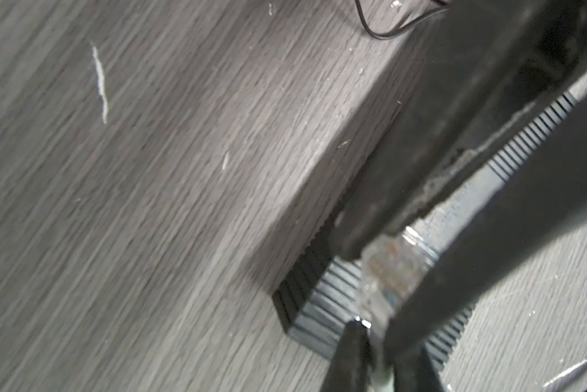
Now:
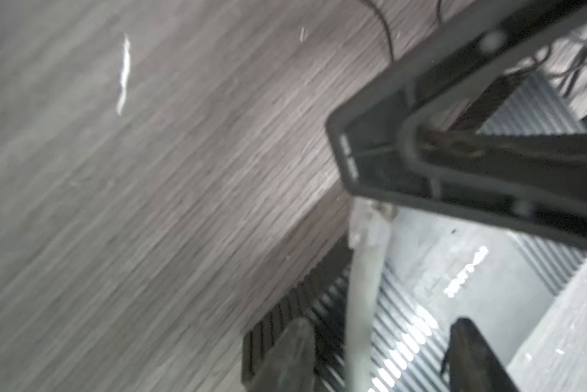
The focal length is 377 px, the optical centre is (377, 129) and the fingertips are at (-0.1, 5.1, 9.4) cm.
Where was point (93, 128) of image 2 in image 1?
[83, 143]
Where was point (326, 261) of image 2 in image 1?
[332, 218]
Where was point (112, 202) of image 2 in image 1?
[122, 208]
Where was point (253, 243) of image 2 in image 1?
[263, 216]
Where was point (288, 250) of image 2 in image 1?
[296, 215]
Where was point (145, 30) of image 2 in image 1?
[110, 33]
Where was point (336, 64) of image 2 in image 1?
[309, 34]
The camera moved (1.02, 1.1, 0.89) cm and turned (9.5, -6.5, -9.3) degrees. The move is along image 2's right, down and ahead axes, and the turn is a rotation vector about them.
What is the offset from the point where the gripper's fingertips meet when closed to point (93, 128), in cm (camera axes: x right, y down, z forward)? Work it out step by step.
In image 1: (83, 143)
Lens distortion: small
Without the rotation = (83, 143) rotated by (-9.5, 6.5, 9.3) degrees = (141, 161)
Disparity in x = 141 - 93 = 48 px
Pixels from centre = 141 - 377 = -236 px
Depth = (focal length × move right - pixels from centre × move ahead) / disparity = (377 × 1.02 - (-236) × 0.89) / 48 = (384.54 - (-210.04)) / 48 = 594.58 / 48 = 12.4 cm
Right of the camera = (x - centre x) × depth / focal length = (93 - 377) × 12.4 / 377 = -9.3 cm
Down from the camera = (y - centre y) × depth / focal length = (128 - 129) × 12.4 / 377 = 0.0 cm
From the fingertips = (right, down, depth) - fingertips = (-9.3, 0.0, 12.4) - (-0.1, 5.1, 9.4) = (-9.2, -5.1, 3.0) cm
Between the fingers? no
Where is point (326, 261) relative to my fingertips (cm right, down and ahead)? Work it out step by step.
In image 1: (332, 218)
Lens distortion: small, but non-square pixels can throw off triangulation
Depth by eye ≈ 13.4 cm
Right of the camera ≈ -1.8 cm
Down from the camera ≈ 4.4 cm
From the fingertips = (right, down, depth) - fingertips = (-1.8, 4.4, 13.4) - (-0.1, 5.1, 9.4) = (-1.7, -0.7, 4.0) cm
Between the fingers? no
